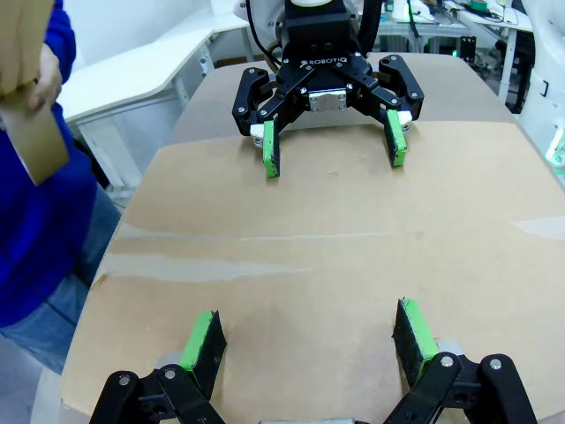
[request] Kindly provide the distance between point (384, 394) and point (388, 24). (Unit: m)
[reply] Around 1.550 m.
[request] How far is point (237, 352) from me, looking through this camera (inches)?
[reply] Maybe 5.6 in.
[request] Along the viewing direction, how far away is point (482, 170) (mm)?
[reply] Somewhere near 194 mm.
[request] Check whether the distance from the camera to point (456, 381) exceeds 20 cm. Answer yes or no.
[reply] No
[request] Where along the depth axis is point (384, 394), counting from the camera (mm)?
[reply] The camera is 117 mm from point (384, 394).
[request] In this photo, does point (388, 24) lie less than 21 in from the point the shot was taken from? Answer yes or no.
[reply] No
